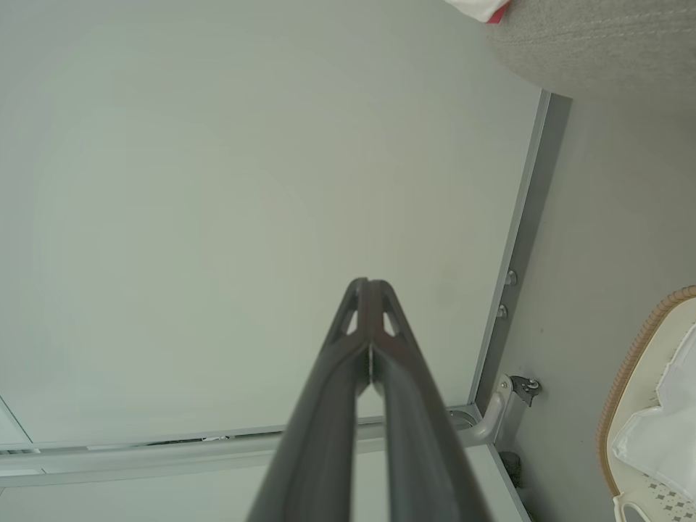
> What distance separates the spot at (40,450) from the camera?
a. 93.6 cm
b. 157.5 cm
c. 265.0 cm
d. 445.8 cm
a
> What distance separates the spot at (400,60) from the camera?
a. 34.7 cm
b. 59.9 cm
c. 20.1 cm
b
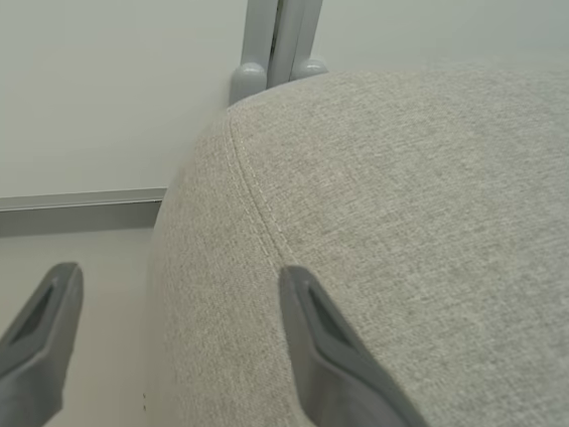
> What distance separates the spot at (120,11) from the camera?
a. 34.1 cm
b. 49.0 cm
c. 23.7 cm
b
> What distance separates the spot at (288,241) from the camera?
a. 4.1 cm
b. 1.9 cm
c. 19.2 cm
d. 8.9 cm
c
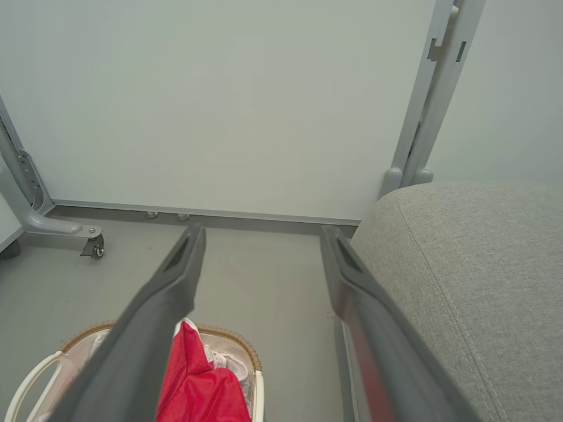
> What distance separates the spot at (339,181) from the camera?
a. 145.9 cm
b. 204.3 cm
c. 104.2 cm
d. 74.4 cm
d
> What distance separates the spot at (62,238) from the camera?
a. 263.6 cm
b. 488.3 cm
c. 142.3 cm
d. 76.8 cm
d
